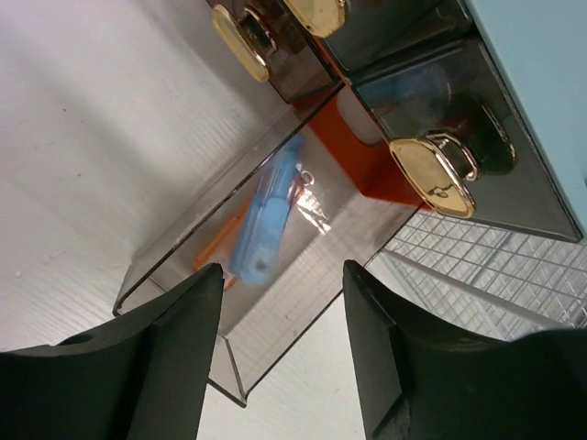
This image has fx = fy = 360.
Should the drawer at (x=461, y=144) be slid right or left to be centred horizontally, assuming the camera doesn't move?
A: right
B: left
B
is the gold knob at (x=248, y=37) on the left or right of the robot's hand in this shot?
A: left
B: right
A
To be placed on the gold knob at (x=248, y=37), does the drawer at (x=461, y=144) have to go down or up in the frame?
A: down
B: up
B
